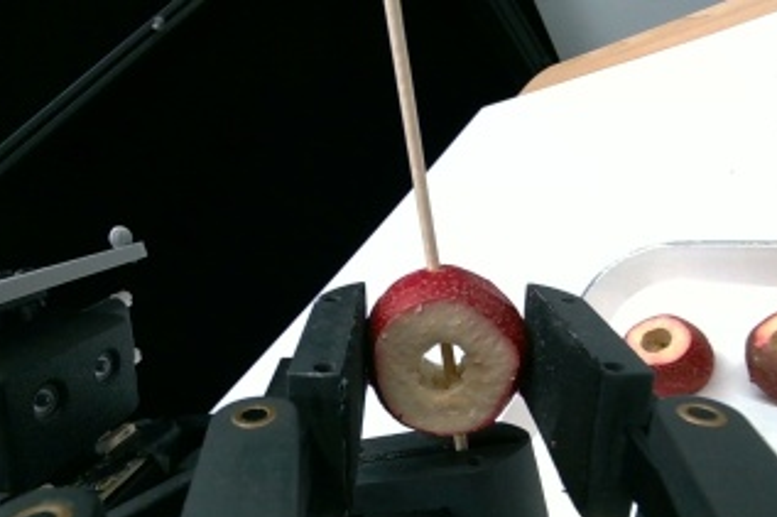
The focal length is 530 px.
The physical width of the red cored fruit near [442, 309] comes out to 2.4 centimeters.
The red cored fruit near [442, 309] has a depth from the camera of 8.3 centimeters.
